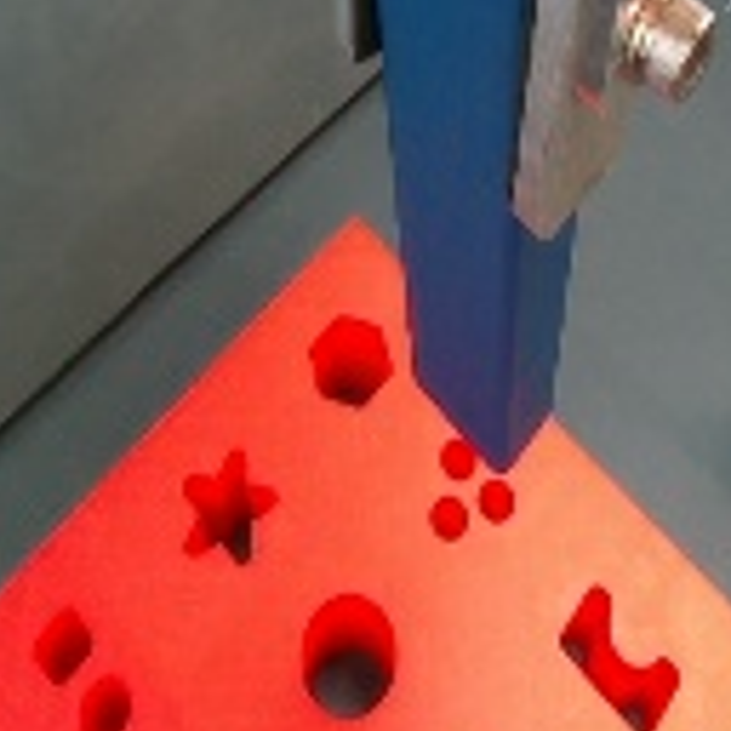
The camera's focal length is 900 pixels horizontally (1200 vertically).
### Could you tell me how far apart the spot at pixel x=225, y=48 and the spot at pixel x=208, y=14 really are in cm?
1.6 cm.

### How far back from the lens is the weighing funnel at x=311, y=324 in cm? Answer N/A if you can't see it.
N/A

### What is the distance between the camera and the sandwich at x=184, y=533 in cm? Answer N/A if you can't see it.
N/A

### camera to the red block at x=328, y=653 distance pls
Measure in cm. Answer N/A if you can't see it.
37.2 cm.

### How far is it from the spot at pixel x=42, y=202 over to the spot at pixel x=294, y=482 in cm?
16.0 cm.

